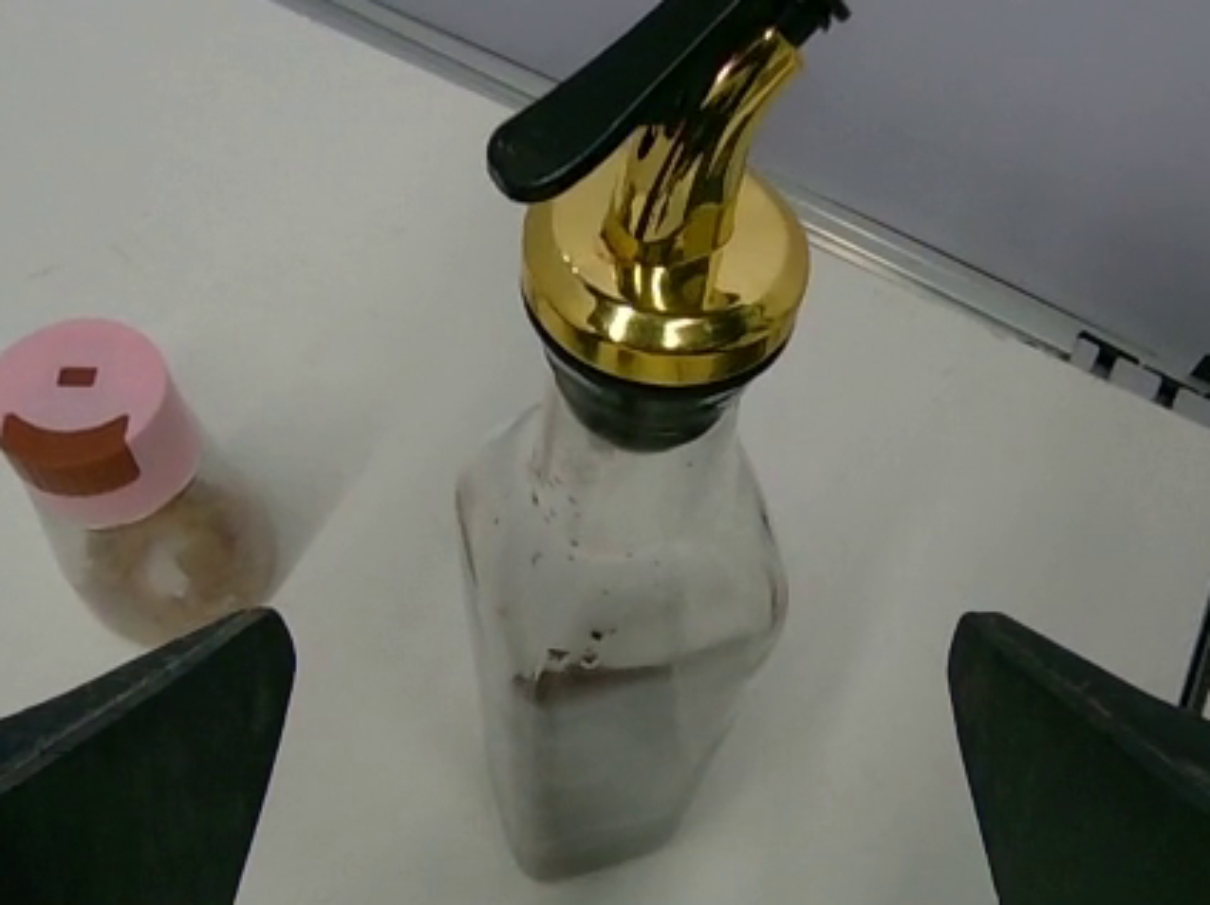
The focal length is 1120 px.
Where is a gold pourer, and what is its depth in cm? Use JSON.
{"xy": [667, 263], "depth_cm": 12.5}
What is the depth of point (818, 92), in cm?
51.0
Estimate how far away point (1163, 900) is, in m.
0.087
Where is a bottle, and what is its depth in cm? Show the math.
Pixel: (163, 539)
Edge pixels: (44, 523), (202, 438)
Size in the image = √((202 − 44)² + (523 − 438)²) = 179 px
Physical size ≈ 4.7 cm
Depth = focal length × physical size / size in the image = 1120 × 4.7 / 179 = 29.4 cm
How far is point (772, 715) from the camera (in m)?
0.375
